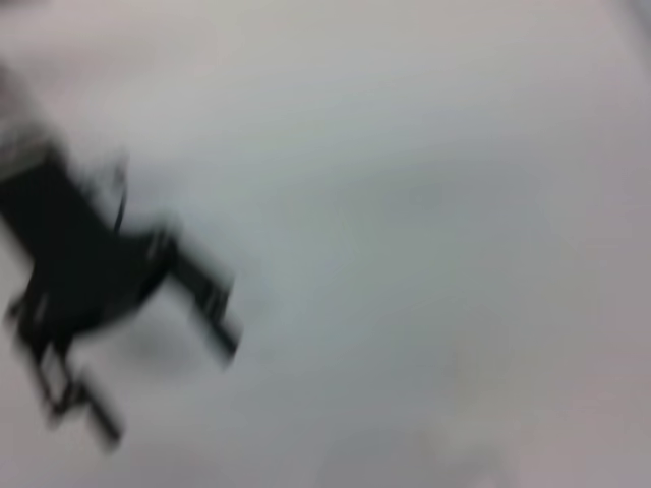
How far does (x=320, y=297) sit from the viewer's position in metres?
0.417

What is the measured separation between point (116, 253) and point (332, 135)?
0.237 m

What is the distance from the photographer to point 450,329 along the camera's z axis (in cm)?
40.8

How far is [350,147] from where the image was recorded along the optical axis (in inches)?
19.12

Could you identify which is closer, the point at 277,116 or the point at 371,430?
the point at 371,430

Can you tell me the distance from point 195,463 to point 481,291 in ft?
0.704

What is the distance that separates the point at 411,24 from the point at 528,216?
8.57 inches

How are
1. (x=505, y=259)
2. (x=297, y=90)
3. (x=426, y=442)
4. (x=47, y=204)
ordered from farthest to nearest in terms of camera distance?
1. (x=297, y=90)
2. (x=505, y=259)
3. (x=426, y=442)
4. (x=47, y=204)

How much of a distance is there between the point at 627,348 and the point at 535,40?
0.290m

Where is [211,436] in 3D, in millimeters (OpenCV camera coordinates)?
(-71, 113, 365)

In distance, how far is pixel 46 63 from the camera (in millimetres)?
520

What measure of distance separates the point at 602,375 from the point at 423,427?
12.2cm

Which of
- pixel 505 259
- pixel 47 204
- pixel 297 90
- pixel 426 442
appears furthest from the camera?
pixel 297 90

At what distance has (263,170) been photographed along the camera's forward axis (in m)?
0.471

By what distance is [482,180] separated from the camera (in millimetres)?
474

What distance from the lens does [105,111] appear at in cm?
49.6

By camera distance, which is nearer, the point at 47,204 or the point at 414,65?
the point at 47,204

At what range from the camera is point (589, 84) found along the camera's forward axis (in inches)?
20.80

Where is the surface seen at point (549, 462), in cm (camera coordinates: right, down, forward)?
(12.8, 12.7, 36.5)

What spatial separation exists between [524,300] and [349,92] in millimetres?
224

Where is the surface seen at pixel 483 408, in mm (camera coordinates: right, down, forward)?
(93, 100, 381)

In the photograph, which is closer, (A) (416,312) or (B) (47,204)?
(B) (47,204)

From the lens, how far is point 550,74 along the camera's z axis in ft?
1.749
